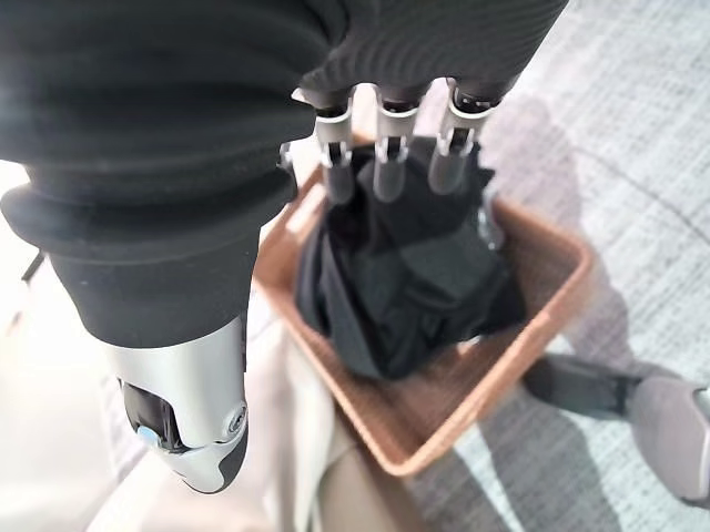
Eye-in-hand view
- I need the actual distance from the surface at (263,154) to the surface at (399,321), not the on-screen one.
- 33.3 cm.
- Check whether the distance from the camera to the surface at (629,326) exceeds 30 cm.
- Yes.
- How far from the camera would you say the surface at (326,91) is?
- 10.6 cm.
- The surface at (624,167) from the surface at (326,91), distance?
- 58.7 cm.
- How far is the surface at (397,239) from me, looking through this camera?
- 34.8 cm.
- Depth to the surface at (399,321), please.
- 37.5 cm.
